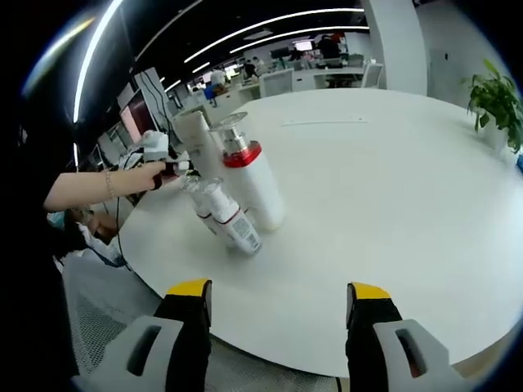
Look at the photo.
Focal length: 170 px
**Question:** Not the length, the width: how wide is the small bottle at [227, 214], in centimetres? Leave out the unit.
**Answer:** 2.9

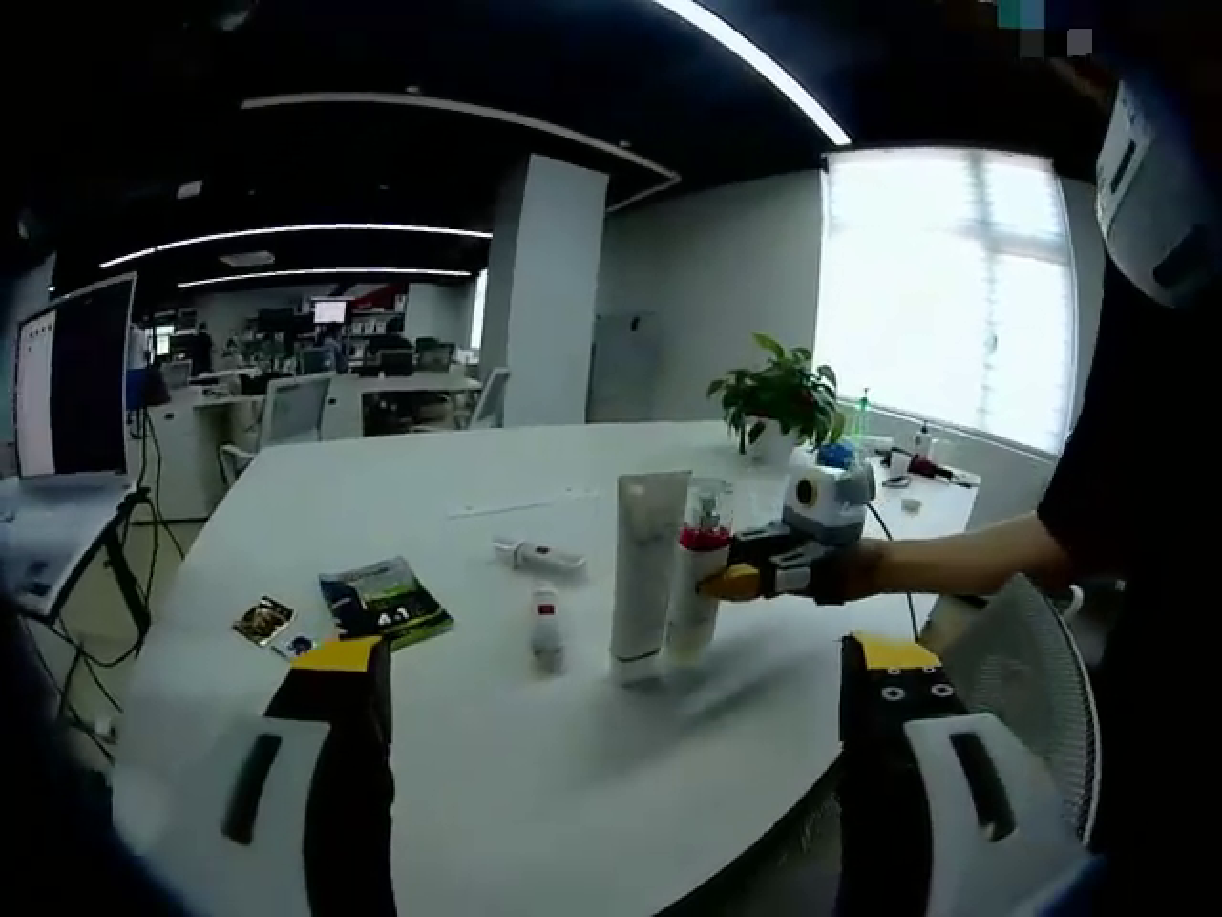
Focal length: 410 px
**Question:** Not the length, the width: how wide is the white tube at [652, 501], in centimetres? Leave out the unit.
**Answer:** 4.2

